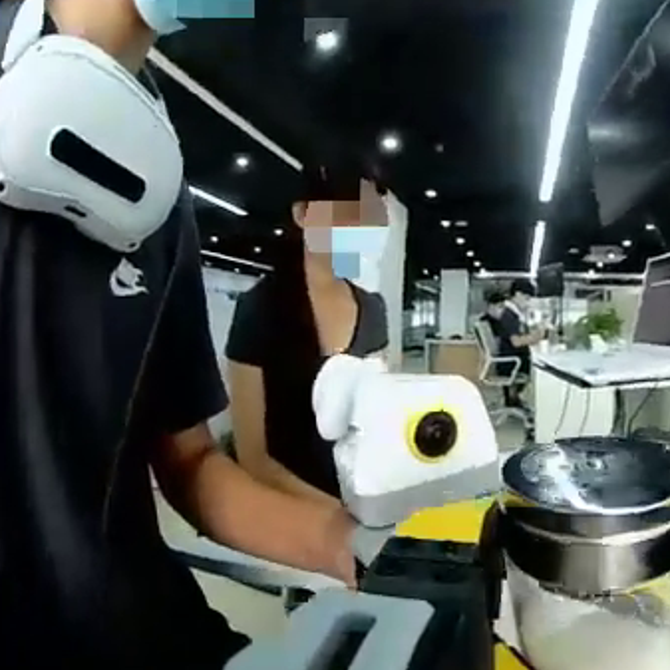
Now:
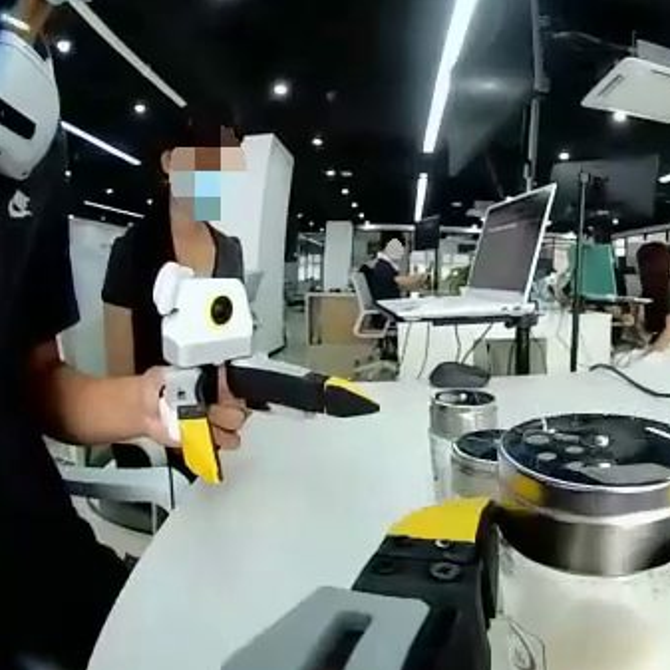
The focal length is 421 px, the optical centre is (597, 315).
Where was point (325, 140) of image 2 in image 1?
[438, 191]
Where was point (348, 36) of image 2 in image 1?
[454, 88]
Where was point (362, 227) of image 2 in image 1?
[478, 275]
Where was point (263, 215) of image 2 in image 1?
[383, 265]
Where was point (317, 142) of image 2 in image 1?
[430, 193]
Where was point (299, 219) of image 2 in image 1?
[415, 268]
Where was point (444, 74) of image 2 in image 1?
[559, 122]
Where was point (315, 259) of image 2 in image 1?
[430, 306]
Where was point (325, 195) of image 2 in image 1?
[440, 245]
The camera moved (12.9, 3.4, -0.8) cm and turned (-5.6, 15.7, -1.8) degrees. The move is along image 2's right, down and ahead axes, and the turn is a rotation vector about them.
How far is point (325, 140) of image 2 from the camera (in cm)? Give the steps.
In image 1: (438, 191)
Lens distortion: too large to triangulate
Depth ≈ 422.1 cm
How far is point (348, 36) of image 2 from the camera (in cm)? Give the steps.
In image 1: (454, 88)
Lens distortion: too large to triangulate
Depth ≈ 243.4 cm
